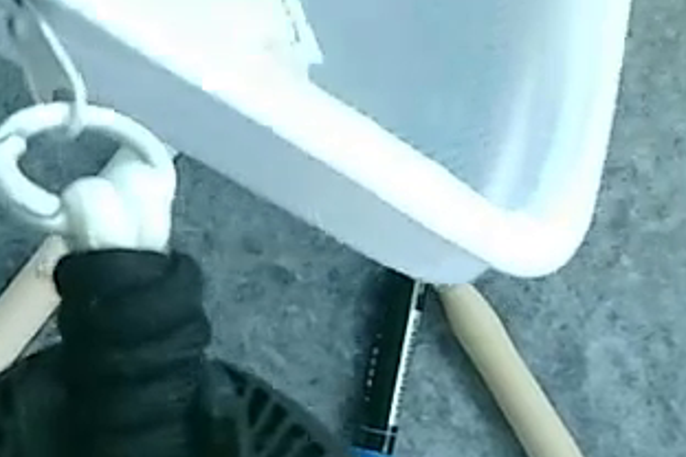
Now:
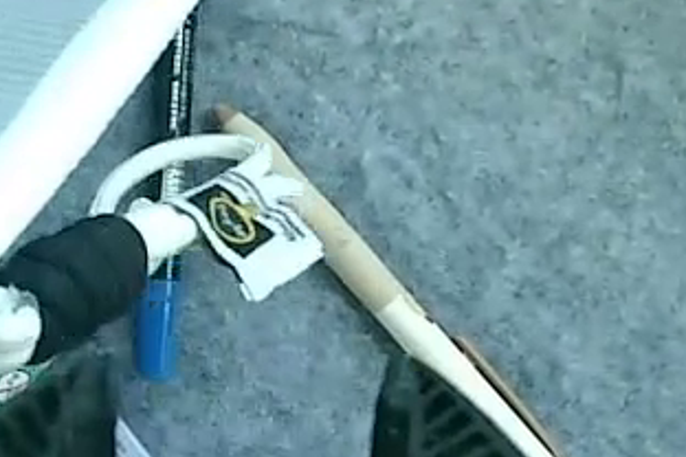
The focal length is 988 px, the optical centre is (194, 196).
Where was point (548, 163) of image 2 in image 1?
out of view
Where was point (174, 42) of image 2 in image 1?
hidden
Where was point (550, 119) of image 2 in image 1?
out of view
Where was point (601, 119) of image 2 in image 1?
out of view
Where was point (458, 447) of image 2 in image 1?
on the gripper
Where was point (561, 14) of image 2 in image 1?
out of view
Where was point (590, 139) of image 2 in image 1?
out of view
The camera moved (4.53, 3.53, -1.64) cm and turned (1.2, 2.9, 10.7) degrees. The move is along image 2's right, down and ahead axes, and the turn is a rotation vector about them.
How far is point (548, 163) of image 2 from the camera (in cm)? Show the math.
In image 1: out of view, so can't triangulate
Estimated depth ≈ 27.2 cm
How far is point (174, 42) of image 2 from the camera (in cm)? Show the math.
In image 1: hidden, so can't triangulate
Estimated depth ≈ 26.6 cm
